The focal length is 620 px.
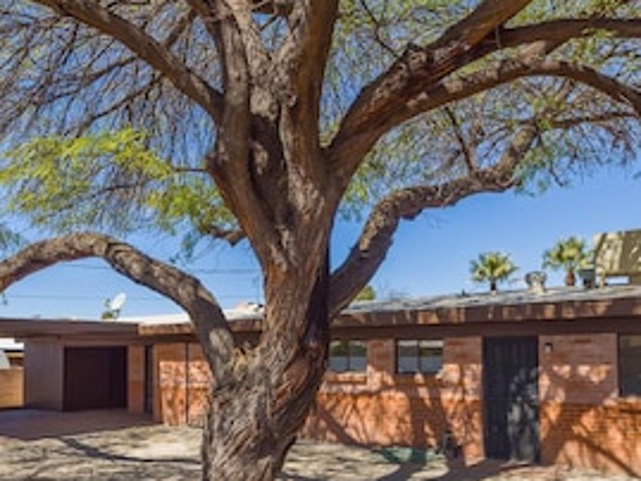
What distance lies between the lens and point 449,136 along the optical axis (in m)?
10.4

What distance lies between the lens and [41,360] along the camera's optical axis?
64.3ft

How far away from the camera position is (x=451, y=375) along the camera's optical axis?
12.0 m

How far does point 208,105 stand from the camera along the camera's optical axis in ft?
24.7

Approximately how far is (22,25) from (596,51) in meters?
6.72

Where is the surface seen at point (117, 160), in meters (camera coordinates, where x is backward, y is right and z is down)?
(-7.60, -2.55, -0.95)

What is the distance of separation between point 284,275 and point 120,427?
1046 centimetres

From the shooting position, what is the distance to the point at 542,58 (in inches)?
274

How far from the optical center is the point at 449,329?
39.7 feet

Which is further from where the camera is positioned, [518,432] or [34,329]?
[34,329]

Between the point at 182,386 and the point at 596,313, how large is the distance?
10.5 metres

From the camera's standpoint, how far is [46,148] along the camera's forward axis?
744 centimetres

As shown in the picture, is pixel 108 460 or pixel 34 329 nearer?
pixel 108 460

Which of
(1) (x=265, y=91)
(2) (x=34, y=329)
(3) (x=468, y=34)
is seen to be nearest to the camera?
(3) (x=468, y=34)

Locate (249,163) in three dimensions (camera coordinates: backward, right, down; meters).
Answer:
(-7.33, -0.89, -0.84)

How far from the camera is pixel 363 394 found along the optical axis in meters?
13.1

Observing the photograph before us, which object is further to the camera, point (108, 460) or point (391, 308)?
point (391, 308)

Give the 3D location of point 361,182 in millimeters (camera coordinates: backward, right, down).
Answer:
(-10806, 567, -877)

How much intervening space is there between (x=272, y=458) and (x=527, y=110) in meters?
6.29

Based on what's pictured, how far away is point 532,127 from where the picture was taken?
362 inches

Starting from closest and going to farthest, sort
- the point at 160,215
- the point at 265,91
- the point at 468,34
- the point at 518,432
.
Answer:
the point at 468,34 → the point at 265,91 → the point at 160,215 → the point at 518,432

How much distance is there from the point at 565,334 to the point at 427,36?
218 inches

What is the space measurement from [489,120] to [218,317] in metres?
5.19
